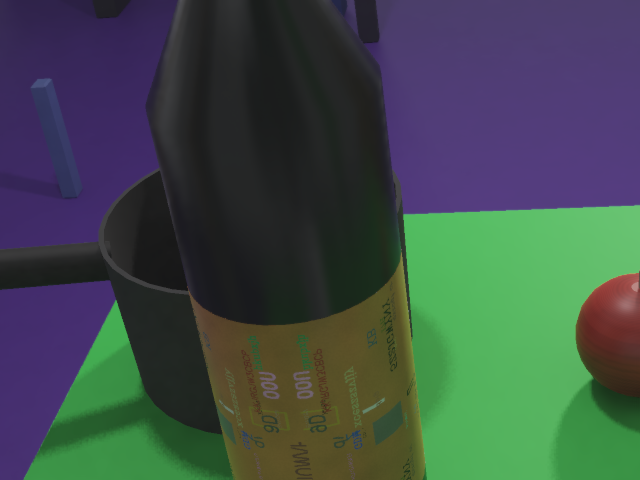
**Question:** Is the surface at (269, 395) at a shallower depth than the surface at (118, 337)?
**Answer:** yes

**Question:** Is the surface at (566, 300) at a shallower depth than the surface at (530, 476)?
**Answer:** no

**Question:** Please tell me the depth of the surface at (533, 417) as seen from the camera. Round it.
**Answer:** 0.58 m

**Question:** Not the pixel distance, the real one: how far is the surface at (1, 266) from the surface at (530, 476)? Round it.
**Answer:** 0.29 m

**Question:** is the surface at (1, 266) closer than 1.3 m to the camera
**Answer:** yes

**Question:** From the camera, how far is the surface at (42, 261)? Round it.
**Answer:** 0.59 m

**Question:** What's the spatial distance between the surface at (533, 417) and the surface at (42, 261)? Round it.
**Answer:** 0.27 m

